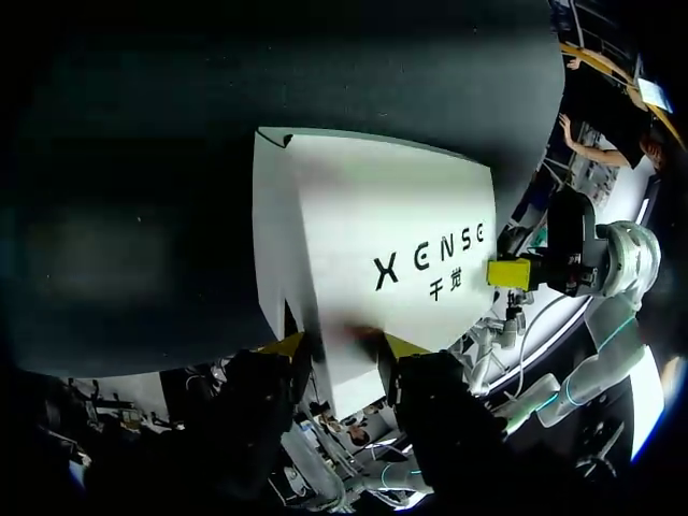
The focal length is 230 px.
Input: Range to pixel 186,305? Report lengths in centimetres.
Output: 13.8 cm
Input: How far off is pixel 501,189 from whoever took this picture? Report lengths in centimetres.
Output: 34.2 cm
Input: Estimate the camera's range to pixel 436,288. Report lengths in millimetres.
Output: 148 mm
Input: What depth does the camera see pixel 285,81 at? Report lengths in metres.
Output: 0.086 m
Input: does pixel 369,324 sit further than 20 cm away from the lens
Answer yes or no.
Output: no
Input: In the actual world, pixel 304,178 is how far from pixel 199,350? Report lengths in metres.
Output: 0.206 m
